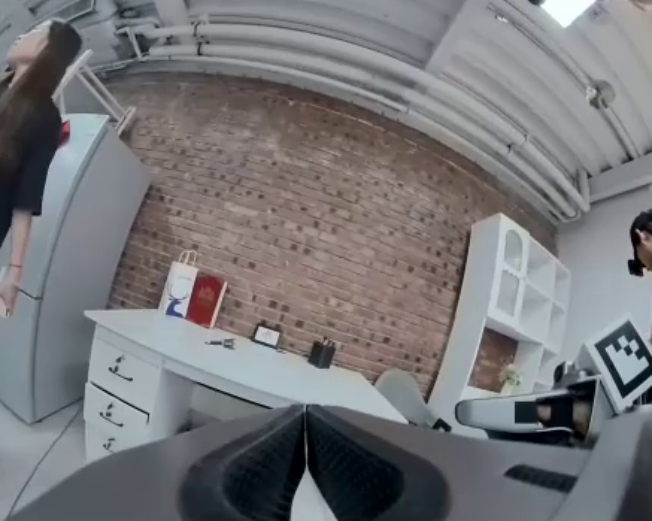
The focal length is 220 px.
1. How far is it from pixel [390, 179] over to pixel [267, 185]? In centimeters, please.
79 cm
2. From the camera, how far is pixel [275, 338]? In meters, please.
1.13 m
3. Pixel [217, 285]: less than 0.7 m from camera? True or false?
false
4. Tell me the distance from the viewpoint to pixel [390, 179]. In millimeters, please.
1477 mm
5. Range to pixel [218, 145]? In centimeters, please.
132 cm
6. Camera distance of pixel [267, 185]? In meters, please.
1.32 m
